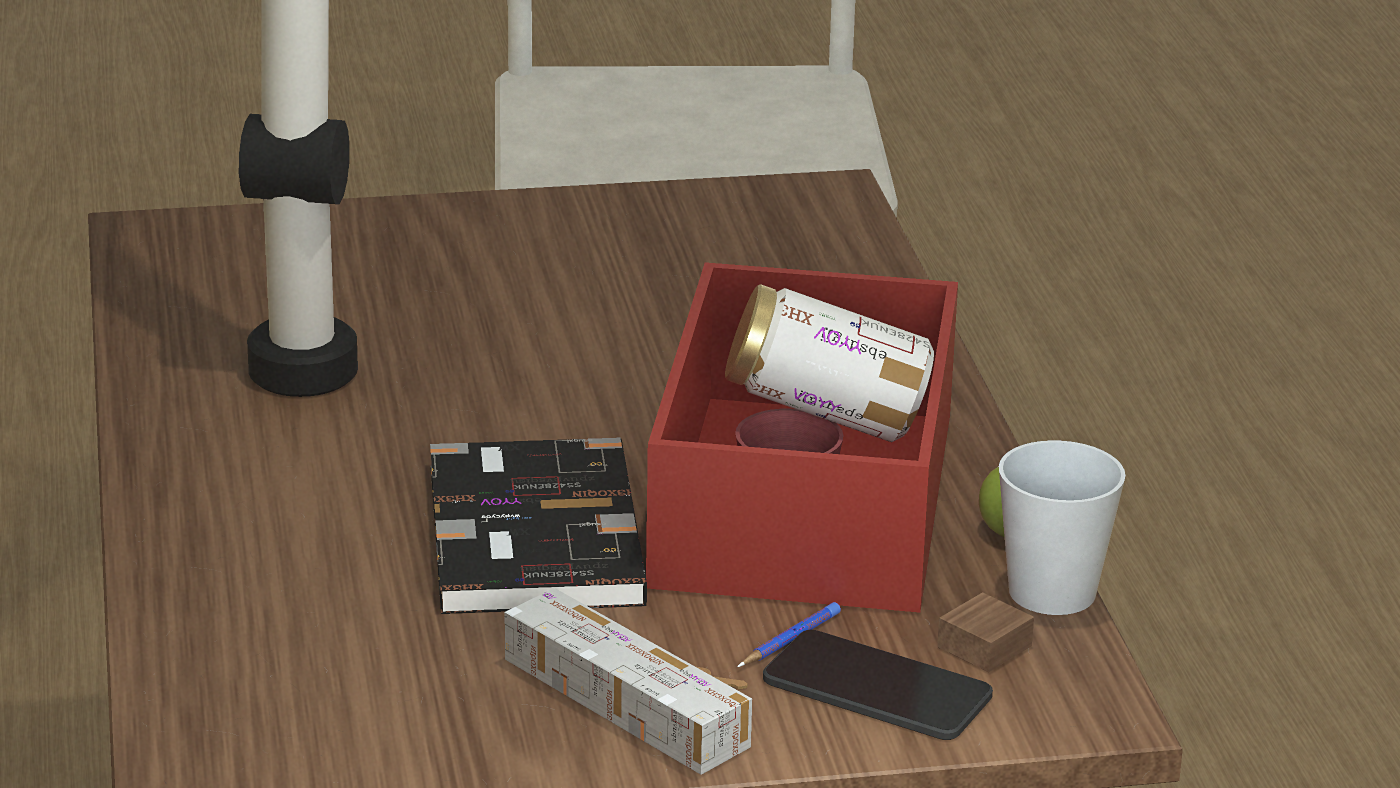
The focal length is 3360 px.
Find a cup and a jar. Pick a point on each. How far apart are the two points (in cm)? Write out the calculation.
Cup: at (1057, 522), depth ~ 237.1 cm
Jar: at (830, 362), depth ~ 245.4 cm
Offset across the image ~ 19.4 cm
Depth offset = 245.4 - 237.1 = 8.3 cm
Distance = sqrt(offset across the image**2 + depth offset**2) = sqrt(19.4**2 + 8.3**2) = 21.1 cm
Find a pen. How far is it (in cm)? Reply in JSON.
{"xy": [792, 633], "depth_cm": 237.6}
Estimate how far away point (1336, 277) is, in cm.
457.0
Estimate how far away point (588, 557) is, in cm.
243.9
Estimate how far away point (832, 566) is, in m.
2.411
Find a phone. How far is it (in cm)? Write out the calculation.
Location: (878, 684)
Opposite edges: (778, 654), (976, 714)
Span in pixels = sqrt((976 - 778)**2 + (714 - 654)**2) = 207 px
Actual span ~ 15.0 cm
Distance = focal length * actual span / span in pixels = 3360 * 15.0 / 207 = 243.5 cm
